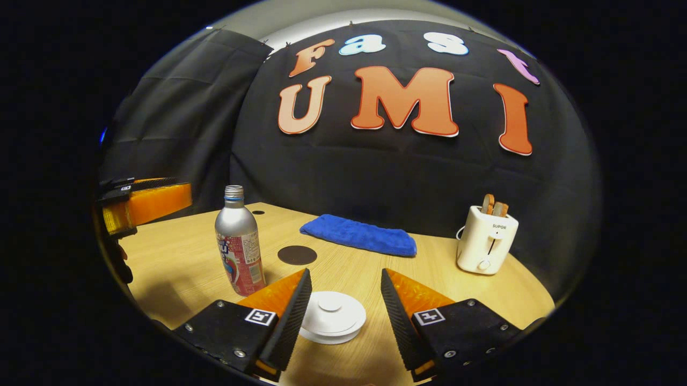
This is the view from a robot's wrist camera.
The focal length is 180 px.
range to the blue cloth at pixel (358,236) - 57.5 cm
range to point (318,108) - 71.4 cm
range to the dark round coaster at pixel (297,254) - 43.7 cm
